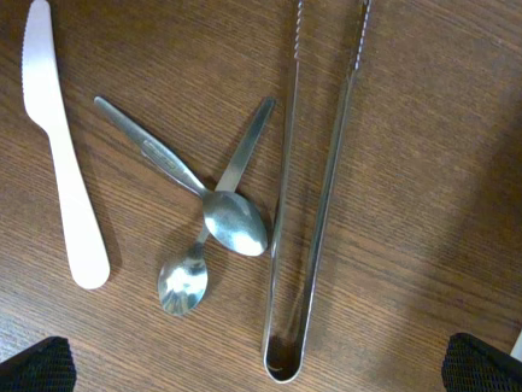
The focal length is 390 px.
Could you work out the full three-part move from my fingertips to the white plastic knife?
A) left: 12.6 cm, up: 3.0 cm, forward: 16.1 cm B) right: 12.6 cm, down: 3.0 cm, forward: 16.1 cm C) left: 12.6 cm, down: 3.0 cm, forward: 16.1 cm D) right: 12.6 cm, up: 3.0 cm, forward: 16.1 cm
A) left: 12.6 cm, up: 3.0 cm, forward: 16.1 cm
Could you work out the full three-part move from my fingertips to the long metal handle near <154, 150>?
A) left: 6.2 cm, up: 0.7 cm, forward: 15.2 cm B) right: 6.2 cm, up: 0.7 cm, forward: 15.2 cm
A) left: 6.2 cm, up: 0.7 cm, forward: 15.2 cm
Could you work out the full three-part move from my fingertips to the slim metal utensil handle near <286, 372>?
A) right: 1.5 cm, down: 11.1 cm, forward: 9.7 cm B) right: 1.5 cm, up: 11.1 cm, forward: 9.7 cm
A) right: 1.5 cm, down: 11.1 cm, forward: 9.7 cm
distance left right from fingers to the steel spoon near <232, 216>?
Left: 1.6 cm.
Along the gripper's pointing direction, would the steel spoon near <232, 216> lie beyond a 20 cm advance?
A) Yes B) No
B) No
